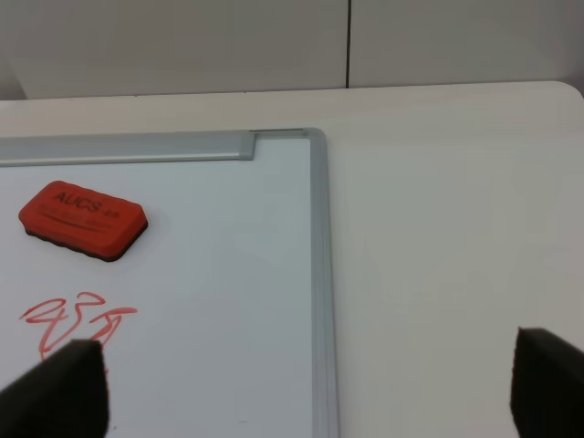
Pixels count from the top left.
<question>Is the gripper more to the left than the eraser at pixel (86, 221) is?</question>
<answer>No</answer>
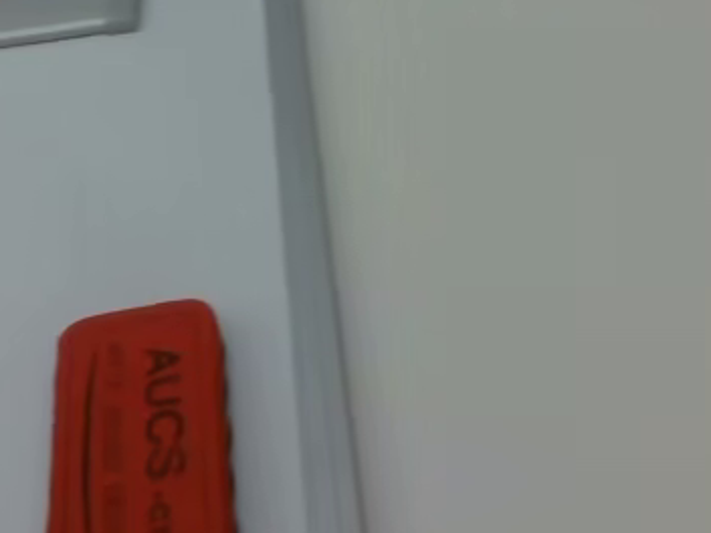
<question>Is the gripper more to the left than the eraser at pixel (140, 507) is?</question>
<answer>No</answer>
